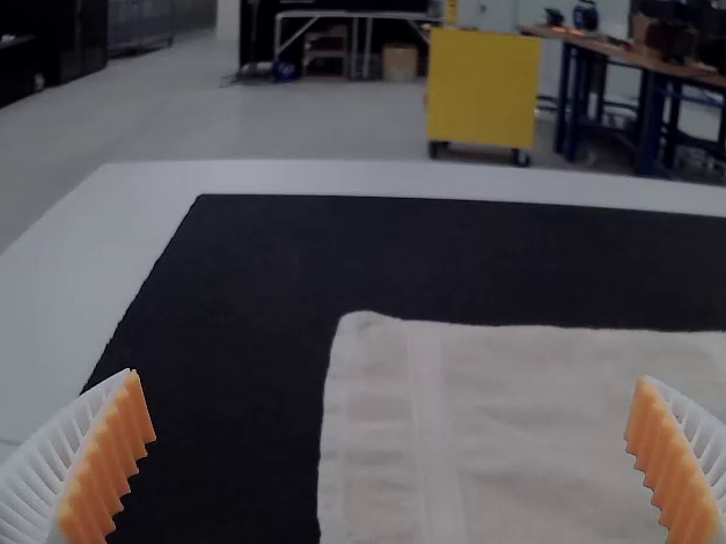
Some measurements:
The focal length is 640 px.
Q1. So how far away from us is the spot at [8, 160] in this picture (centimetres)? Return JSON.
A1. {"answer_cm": 391.7}

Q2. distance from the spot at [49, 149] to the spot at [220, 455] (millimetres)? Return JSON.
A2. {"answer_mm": 4416}

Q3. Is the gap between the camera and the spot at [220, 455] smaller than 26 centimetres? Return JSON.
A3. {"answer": false}

